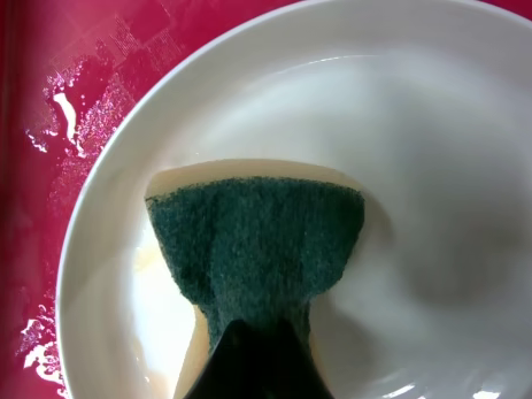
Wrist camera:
the plate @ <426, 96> fingertip range ... 9 centimetres
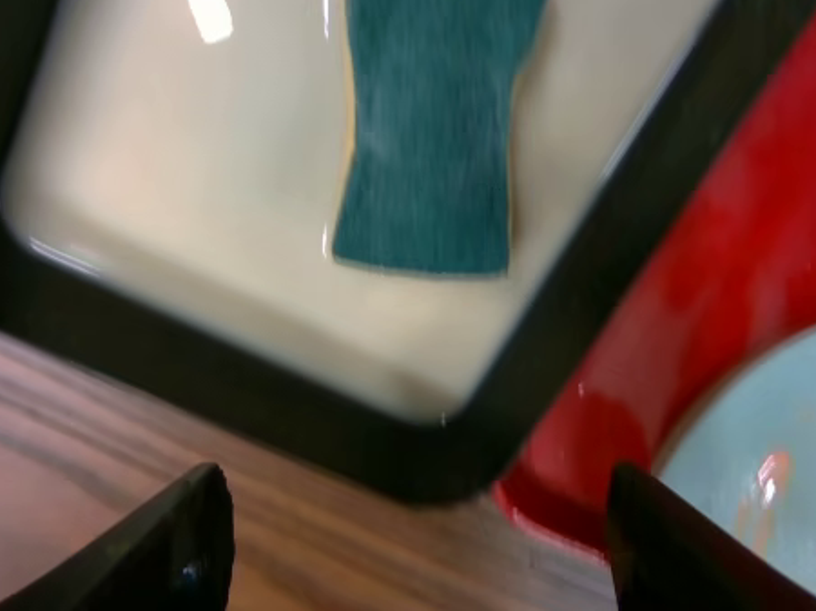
the green sponge fingertip range ... 12 centimetres
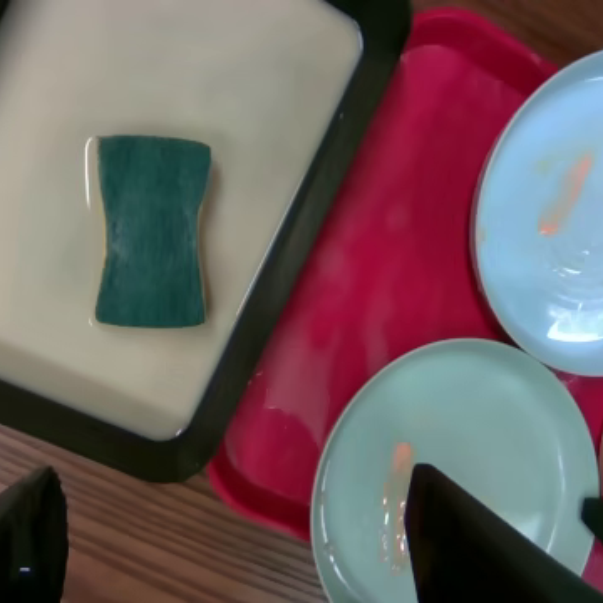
the red tray @ <387, 298> fingertip range ... 24 centimetres
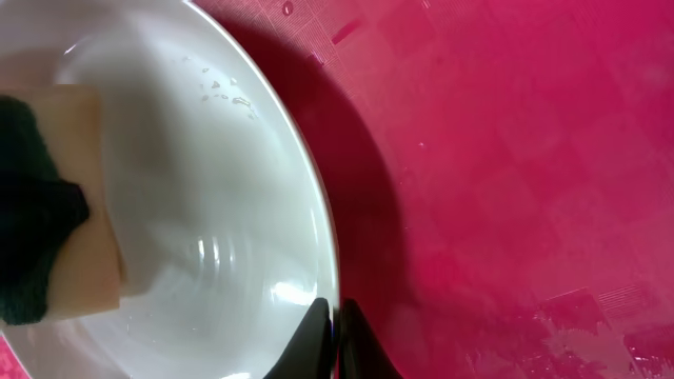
the white plate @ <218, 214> fingertip range ... 6 centimetres
